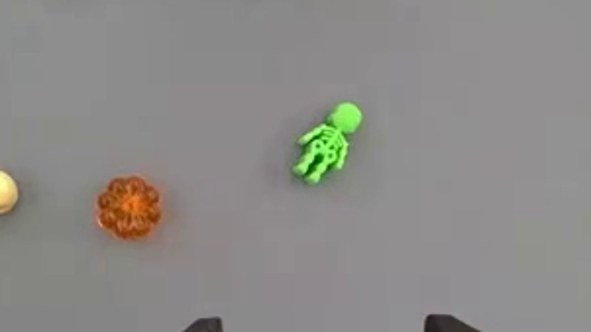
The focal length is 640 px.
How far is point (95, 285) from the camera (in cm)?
23.3
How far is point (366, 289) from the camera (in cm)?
25.8
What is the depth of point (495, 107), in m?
0.277
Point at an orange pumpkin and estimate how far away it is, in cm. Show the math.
Location: (128, 207)
Edges: (97, 207), (161, 207)
Span in the image = 161 - 97 = 64 px
Actual span ≈ 2.3 cm
Distance from the camera = focal length * actual span / span in the image = 640 * 2.3 / 64 = 23.0 cm
